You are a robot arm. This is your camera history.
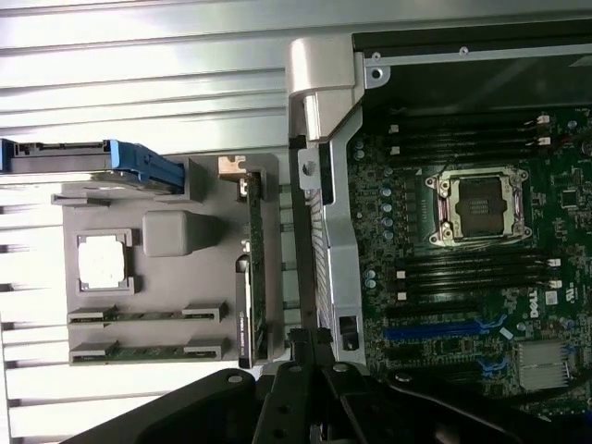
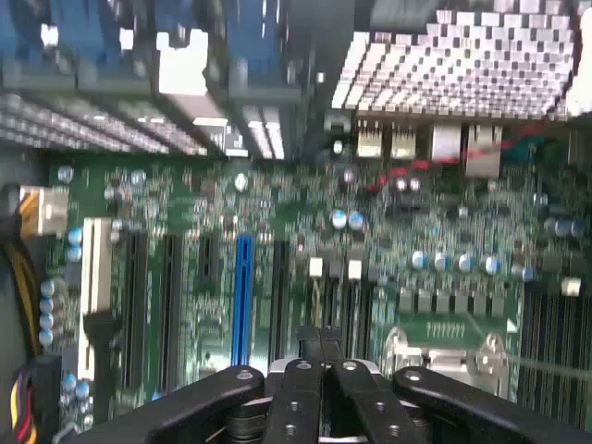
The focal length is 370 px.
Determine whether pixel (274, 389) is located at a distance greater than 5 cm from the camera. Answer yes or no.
yes
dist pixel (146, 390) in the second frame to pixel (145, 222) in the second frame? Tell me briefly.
Somewhere around 10 cm.
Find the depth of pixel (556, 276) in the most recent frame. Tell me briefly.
It's 21 cm away.
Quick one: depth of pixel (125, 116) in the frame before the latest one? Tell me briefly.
That's 37 cm.
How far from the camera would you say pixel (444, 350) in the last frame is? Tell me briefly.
Its depth is about 20 cm.
